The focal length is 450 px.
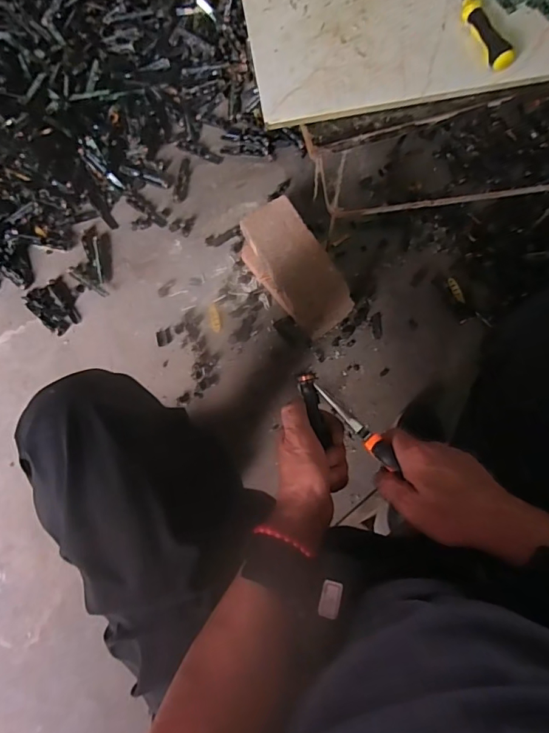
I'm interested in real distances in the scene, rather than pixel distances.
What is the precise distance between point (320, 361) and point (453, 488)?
50.1cm

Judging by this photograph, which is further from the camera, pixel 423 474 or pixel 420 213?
pixel 420 213

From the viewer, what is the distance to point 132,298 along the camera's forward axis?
86.8 cm

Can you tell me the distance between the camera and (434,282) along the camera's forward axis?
84.8 centimetres

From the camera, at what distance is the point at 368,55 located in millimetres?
452

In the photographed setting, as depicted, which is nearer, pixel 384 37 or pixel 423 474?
pixel 423 474

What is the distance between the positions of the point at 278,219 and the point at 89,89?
0.472m

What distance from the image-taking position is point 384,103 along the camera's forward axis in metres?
0.448

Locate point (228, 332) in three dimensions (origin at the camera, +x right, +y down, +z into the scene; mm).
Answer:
(-85, -64, 842)

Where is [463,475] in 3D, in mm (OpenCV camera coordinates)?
(147, 85, 353)

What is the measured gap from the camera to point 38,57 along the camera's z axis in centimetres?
92.4

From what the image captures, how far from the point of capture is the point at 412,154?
35.44 inches

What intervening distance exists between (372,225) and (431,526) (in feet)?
2.208

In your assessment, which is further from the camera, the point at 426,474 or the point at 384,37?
the point at 384,37

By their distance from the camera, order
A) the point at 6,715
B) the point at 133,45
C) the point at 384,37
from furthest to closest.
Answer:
the point at 133,45 > the point at 6,715 > the point at 384,37

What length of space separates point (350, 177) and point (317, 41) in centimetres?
45.2

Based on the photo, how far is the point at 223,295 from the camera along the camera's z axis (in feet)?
2.813

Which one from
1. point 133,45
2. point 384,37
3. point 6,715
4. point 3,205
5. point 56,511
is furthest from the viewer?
point 133,45

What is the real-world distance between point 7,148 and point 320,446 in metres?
0.814

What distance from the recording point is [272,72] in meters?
0.452

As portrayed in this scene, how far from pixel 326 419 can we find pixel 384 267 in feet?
1.742

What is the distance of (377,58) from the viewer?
1.480ft

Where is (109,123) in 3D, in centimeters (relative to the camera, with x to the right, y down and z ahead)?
(-32.0, -47.1, 88.1)
